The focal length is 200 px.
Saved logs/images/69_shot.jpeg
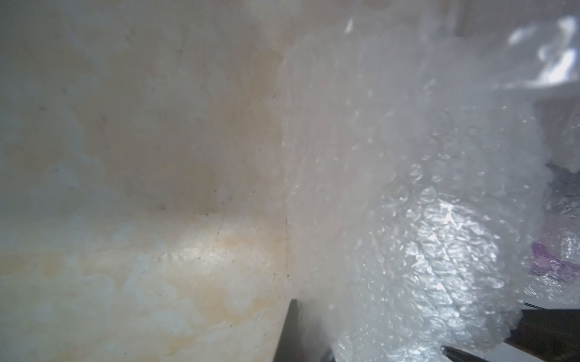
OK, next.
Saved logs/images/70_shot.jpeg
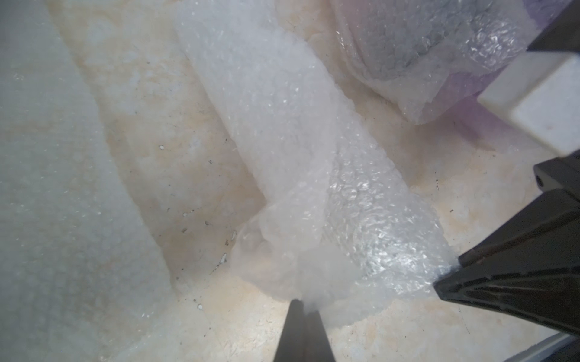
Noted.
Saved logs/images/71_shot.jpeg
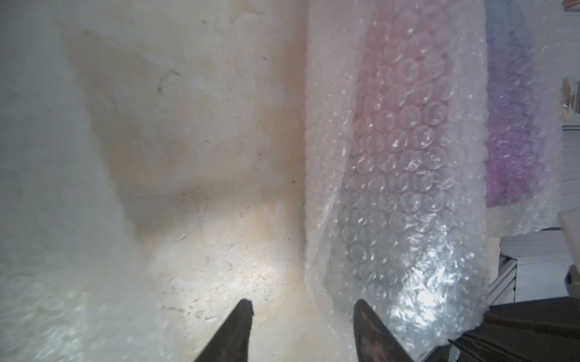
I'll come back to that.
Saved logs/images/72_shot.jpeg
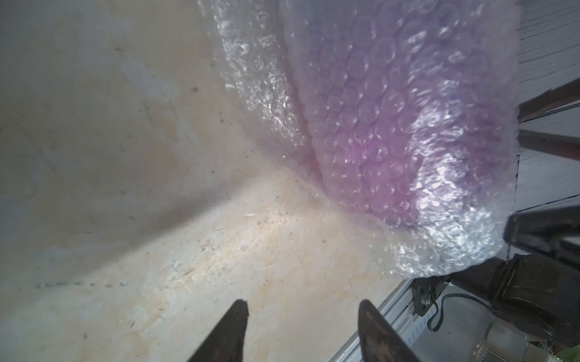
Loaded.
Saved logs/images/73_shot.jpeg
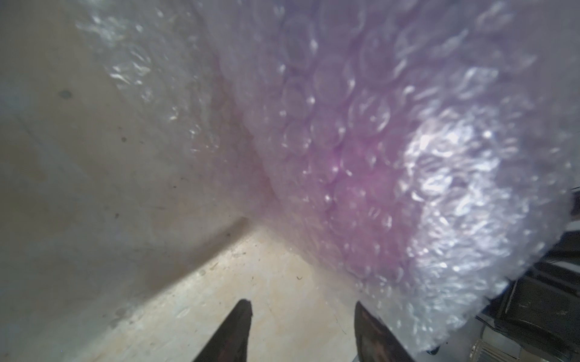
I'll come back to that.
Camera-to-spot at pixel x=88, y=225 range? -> ~0.081 m
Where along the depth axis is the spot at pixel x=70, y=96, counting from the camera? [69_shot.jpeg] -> ~0.080 m
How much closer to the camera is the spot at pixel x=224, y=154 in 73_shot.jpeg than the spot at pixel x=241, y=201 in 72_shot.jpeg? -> 0.037 m
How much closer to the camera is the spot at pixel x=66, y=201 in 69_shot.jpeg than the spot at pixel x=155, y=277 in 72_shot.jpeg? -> 0.035 m
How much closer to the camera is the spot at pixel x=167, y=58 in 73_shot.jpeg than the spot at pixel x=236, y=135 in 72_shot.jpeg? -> 0.048 m
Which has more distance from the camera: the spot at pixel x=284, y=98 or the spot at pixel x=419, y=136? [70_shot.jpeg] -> the spot at pixel x=419, y=136
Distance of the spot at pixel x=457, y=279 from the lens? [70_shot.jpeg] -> ~0.120 m
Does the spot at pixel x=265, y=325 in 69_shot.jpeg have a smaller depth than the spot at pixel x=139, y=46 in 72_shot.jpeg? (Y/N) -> N
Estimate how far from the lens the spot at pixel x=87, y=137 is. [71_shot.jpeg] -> ~0.104 m
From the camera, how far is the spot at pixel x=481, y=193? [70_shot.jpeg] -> ~0.249 m
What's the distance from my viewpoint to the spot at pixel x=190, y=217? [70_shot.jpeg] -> ~0.185 m
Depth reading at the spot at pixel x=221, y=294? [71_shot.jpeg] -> ~0.146 m
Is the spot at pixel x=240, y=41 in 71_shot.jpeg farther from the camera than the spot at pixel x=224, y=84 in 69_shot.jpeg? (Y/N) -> Y
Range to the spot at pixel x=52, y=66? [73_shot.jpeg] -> ~0.068 m
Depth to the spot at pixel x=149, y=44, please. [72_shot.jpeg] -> ~0.102 m
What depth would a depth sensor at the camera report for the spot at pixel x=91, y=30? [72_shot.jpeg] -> ~0.091 m
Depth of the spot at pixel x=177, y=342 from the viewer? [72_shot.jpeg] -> ~0.137 m
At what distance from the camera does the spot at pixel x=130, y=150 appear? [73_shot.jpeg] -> ~0.084 m
